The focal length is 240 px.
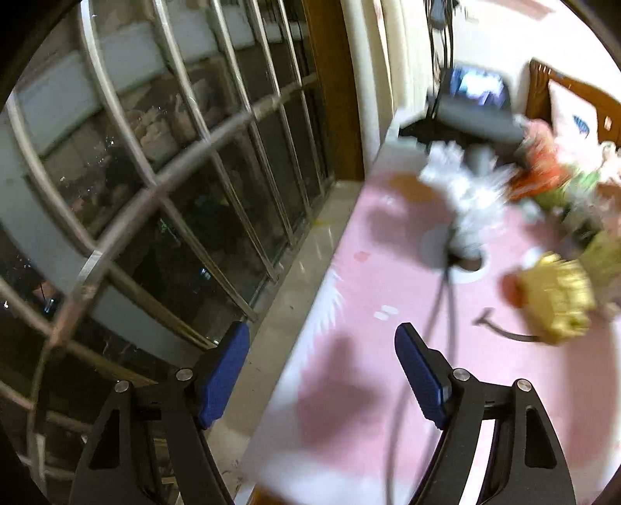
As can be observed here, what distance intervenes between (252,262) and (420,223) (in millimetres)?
365

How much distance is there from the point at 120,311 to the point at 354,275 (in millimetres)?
303

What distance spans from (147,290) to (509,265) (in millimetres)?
435

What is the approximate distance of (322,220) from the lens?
30.17 inches

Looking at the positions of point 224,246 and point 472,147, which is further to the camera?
point 224,246

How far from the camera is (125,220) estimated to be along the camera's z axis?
22.9 centimetres

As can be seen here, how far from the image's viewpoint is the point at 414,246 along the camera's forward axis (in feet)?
0.681

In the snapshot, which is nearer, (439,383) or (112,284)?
(439,383)

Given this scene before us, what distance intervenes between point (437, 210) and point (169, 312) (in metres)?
0.392

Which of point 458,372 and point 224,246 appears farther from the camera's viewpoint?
point 224,246

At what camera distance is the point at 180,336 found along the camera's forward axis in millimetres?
349

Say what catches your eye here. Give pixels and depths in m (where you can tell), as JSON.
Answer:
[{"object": "pink desk", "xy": [388, 349], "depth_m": 0.158}, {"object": "window bars", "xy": [155, 186]}, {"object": "crumpled yellow wrapper", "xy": [555, 299]}]

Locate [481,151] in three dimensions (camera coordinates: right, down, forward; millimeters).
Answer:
(138, -94, 146)

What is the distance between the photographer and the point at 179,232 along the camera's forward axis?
30.9 cm

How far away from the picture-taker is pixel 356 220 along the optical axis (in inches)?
9.40

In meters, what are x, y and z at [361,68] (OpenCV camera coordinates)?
(0.125, -0.527, 0.469)

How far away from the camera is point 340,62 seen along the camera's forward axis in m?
0.490

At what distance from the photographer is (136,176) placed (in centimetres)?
22.9
